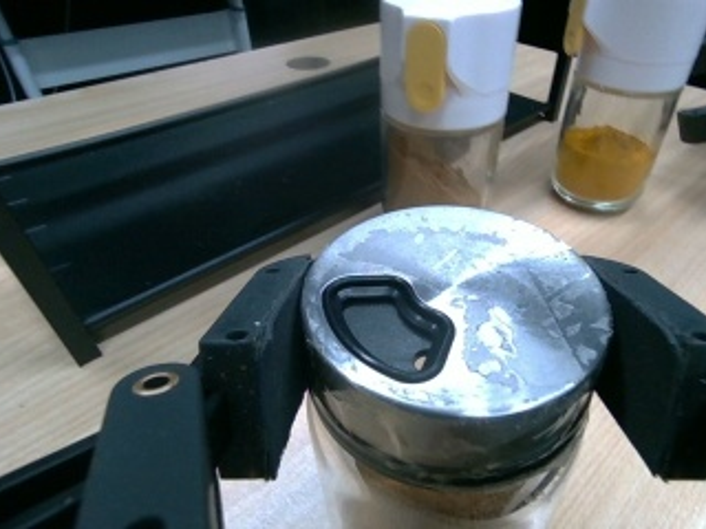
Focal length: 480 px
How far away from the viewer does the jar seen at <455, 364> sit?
Roughly 7.3 cm.

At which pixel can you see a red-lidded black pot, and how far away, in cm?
I can't spot any red-lidded black pot.

